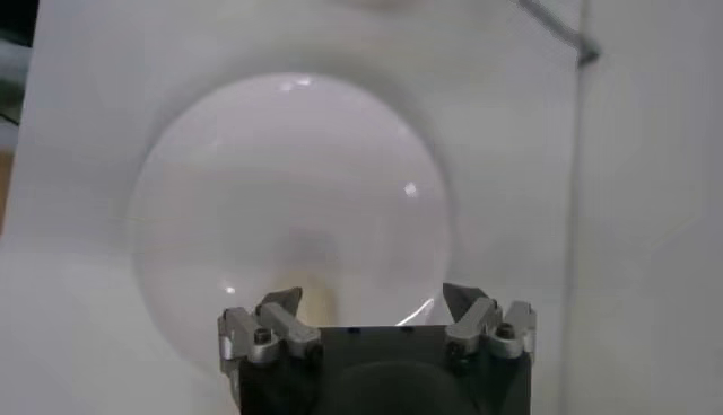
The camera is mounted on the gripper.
point 656,202 distance to camera (meters): 0.363
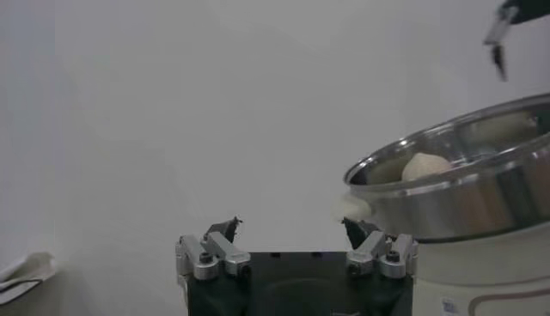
point 470,154 distance to camera (meters): 0.464
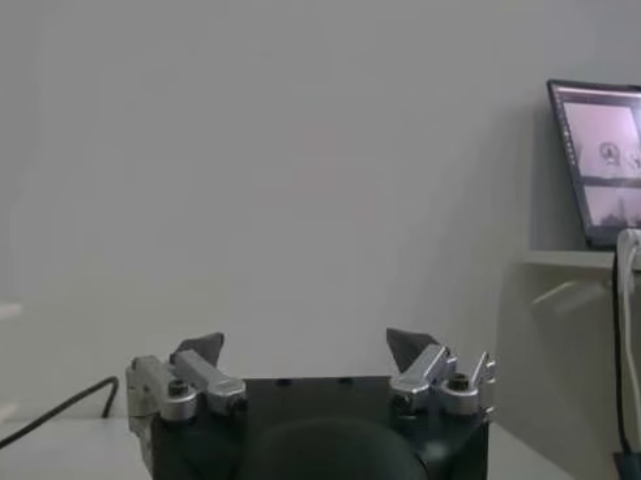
point 123,115 distance to camera (meters): 0.540
